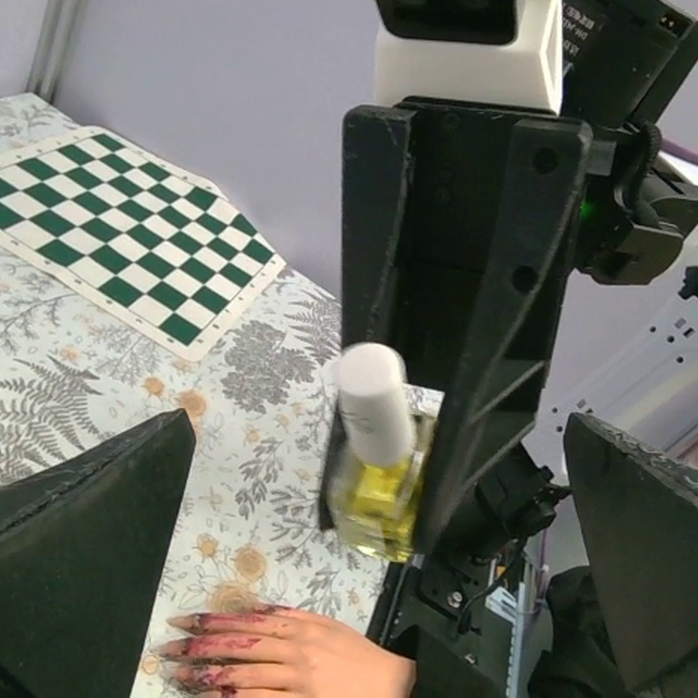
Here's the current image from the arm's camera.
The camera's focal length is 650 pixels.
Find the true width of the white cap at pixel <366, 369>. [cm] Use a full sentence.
The white cap at pixel <366, 369> is roughly 1.6 cm across.
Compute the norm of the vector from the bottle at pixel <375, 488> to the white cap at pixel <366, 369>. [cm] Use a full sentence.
Taking depth into account, the bottle at pixel <375, 488> and the white cap at pixel <366, 369> are 3.6 cm apart.
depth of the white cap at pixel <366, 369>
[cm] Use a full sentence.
Along the camera's viewing axis, the white cap at pixel <366, 369> is 14.2 cm out.
